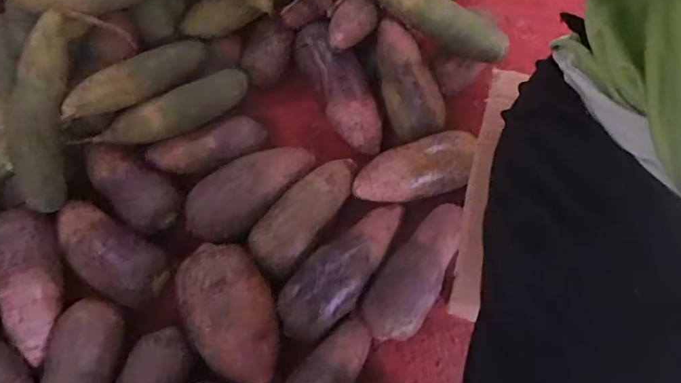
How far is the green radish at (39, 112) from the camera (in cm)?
57.2
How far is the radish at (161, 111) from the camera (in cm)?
63.8
